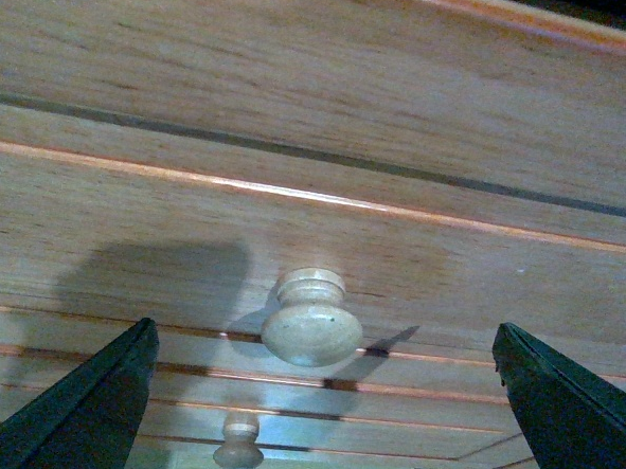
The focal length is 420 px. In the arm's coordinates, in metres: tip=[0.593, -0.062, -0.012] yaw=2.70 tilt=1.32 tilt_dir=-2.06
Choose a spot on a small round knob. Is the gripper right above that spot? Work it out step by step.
Small round knob: at (310, 320)
Going straight down, the gripper lands at: (323, 337)
Error right in the image: about -0.006 m
Error up in the image: about -0.004 m
Image right, in the arm's axes = (cos(yaw), sin(yaw)) = (cos(2.70), sin(2.70)) = (-0.904, 0.427)
Image up, in the arm's axes = (-sin(yaw), cos(yaw)) = (-0.427, -0.904)
Move = error right * image right + error up * image up = -0.006 * (-0.904, 0.427) + (-0.004) * (-0.427, -0.904) = (0.007, 0.001) m
Target = tip + move = (0.593, -0.062) + (0.007, 0.001) = (0.600, -0.061) m
Length of the move = sqrt(0.007^2 + 0.001^2) = 0.007 m
Lined up (within 0.02 m)? 0.007 < 0.02, so yes
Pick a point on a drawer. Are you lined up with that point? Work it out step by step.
Drawer: at (161, 232)
Going straight down, the gripper lands at: (323, 337)
Error right in the image: about -0.041 m
Error up in the image: about 0.008 m
Image right, in the arm's axes = (cos(yaw), sin(yaw)) = (cos(2.70), sin(2.70)) = (-0.904, 0.427)
Image up, in the arm's axes = (-sin(yaw), cos(yaw)) = (-0.427, -0.904)
Move = error right * image right + error up * image up = -0.041 * (-0.904, 0.427) + 0.008 * (-0.427, -0.904) = (0.034, -0.025) m
Target = tip + move = (0.593, -0.062) + (0.034, -0.025) = (0.627, -0.087) m
Length of the move = sqrt(0.034^2 + (-0.025)^2) = 0.042 m
Lined up (within 0.02 m)? 0.042 >= 0.02, so no
